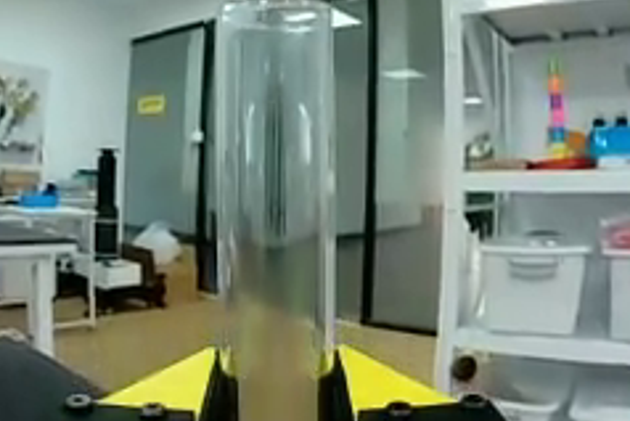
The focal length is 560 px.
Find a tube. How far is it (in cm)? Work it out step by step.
Location: (273, 38)
Endpoints: (223, 348), (332, 348)
Span in pixels = 332 - 223 = 109 px
Actual span ~ 2.1 cm
Distance = focal length * actual span / span in pixels = 560 * 2.1 / 109 = 10.8 cm
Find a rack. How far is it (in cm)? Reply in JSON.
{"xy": [504, 35], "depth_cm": 173.8}
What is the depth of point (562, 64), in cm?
172.4
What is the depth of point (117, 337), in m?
3.09
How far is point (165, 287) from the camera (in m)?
3.90
